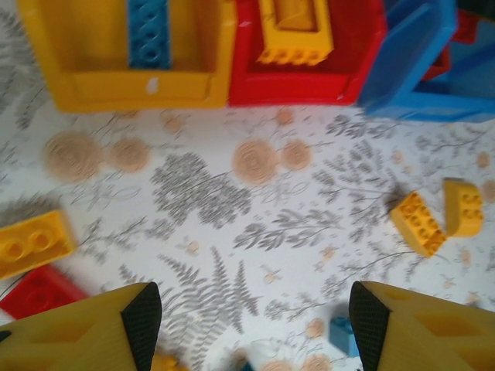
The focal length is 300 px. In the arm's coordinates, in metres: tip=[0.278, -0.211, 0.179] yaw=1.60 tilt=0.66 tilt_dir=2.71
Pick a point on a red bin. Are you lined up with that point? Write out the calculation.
Red bin: pixel (302, 85)
Going straight down, the gripper lands at: (189, 253)
Gap right in the picture ≈ 0.083 m
Gap up in the picture ≈ 0.137 m
Picture right, in the arm's axes = (cos(yaw), sin(yaw)) = (cos(1.60), sin(1.60)) = (-0.029, 1.000)
Picture up, in the arm's axes = (-sin(yaw), cos(yaw)) = (-1.000, -0.029)
Move = gap right · picture right + gap up · picture up = 0.083 · (-0.029, 1.000) + 0.137 · (-1.000, -0.029) = (-0.139, 0.079) m
New position = tip + move = (0.278, -0.211) + (-0.139, 0.079) = (0.139, -0.132) m
Length of the move = √((-0.139)² + 0.079²) = 0.160 m
Lined up (within 0.02 m)? 0.160 ≥ 0.02, so no
